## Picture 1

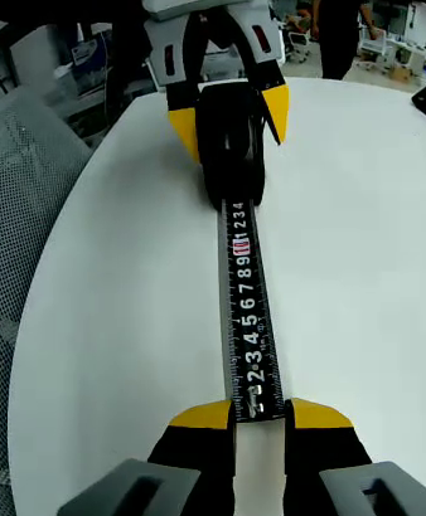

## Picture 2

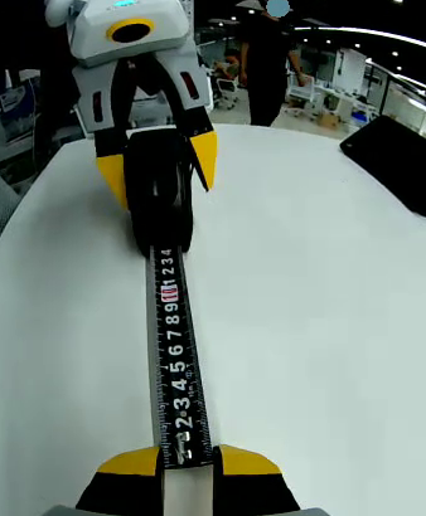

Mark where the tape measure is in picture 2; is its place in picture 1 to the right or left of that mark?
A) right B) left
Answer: A) right
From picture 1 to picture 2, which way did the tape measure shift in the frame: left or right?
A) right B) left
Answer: B) left
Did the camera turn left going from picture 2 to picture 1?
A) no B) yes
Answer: B) yes
